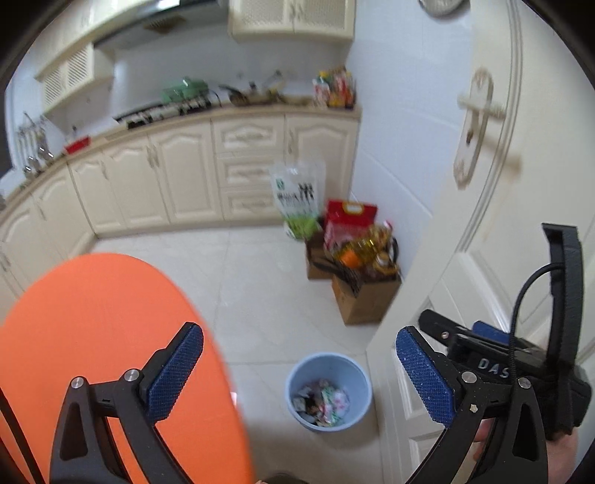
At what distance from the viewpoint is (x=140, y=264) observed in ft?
0.809

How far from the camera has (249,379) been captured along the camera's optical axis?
30.01 inches

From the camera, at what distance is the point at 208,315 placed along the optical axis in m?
0.961

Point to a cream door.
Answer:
(502, 223)

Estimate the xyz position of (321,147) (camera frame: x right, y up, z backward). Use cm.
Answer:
(12.6, 53.0, -112.8)

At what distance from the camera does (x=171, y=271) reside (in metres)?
1.140

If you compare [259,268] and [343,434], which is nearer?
[343,434]

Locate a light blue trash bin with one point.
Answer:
[329, 391]

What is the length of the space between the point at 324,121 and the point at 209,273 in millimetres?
963

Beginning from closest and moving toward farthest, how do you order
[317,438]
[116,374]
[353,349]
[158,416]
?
[158,416] → [116,374] → [317,438] → [353,349]

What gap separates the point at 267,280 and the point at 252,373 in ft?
1.495

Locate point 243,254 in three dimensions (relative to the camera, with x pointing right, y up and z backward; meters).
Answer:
(-0.288, -0.026, -1.235)

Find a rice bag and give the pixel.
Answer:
(298, 197)

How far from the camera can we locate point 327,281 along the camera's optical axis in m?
1.104

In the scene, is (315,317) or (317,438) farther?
(315,317)

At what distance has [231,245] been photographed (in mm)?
1284

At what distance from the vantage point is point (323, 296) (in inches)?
41.10

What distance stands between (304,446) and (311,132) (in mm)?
1352

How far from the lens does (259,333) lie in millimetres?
907

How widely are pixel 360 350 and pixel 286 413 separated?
14.82 inches
